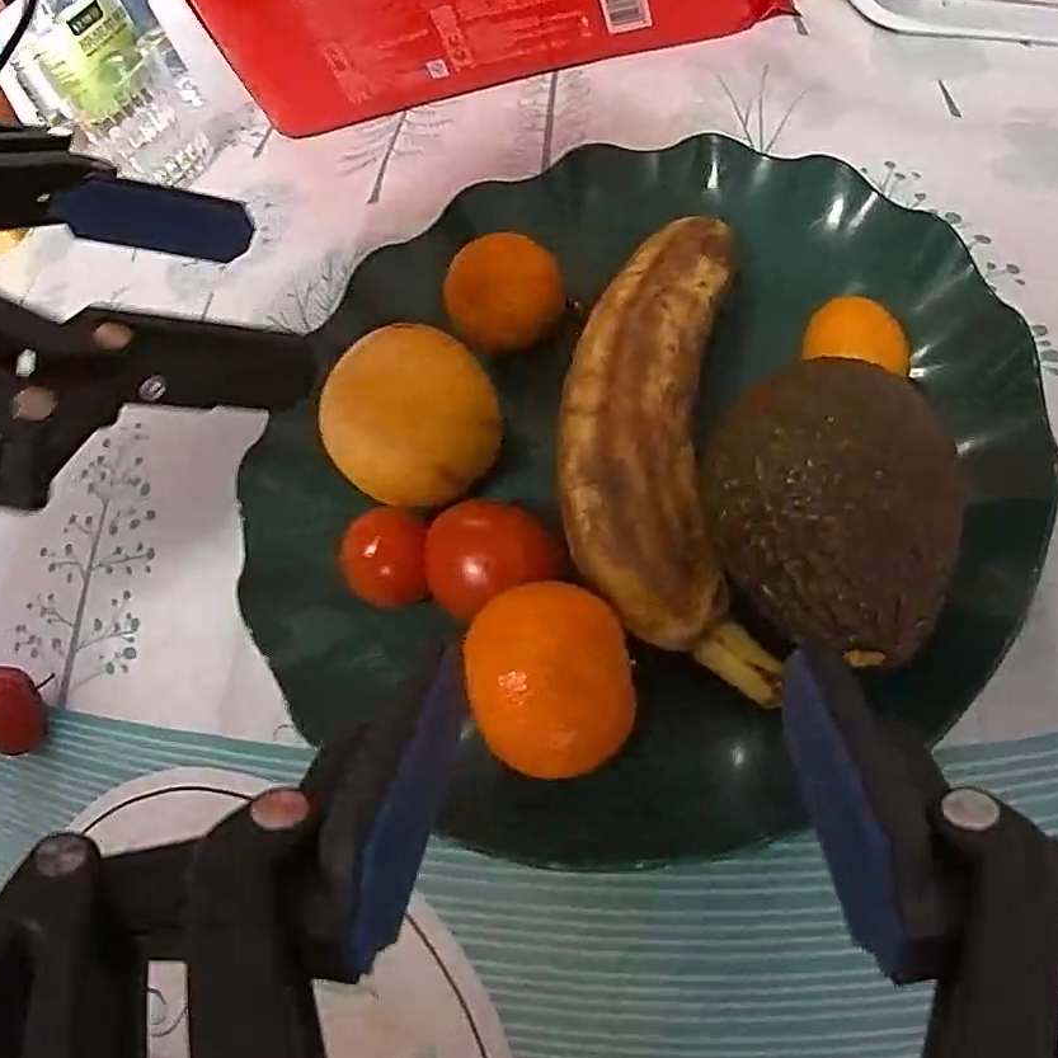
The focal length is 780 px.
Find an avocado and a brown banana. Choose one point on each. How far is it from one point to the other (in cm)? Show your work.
Avocado: at (836, 511), depth ≈ 15.5 cm
Brown banana: at (645, 422), depth ≈ 19.2 cm
Difference across the image ≈ 4.3 cm
Depth difference = 19.2 − 15.5 = 3.7 cm
Distance = √(difference across the image² + depth difference²) = √(4.3² + 3.7²) = 5.7 cm
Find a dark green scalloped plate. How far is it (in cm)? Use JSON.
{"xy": [990, 429], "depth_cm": 19.3}
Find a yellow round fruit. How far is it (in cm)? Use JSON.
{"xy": [410, 415], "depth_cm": 20.3}
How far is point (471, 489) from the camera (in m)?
0.230
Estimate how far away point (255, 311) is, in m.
0.312
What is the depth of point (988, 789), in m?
0.165
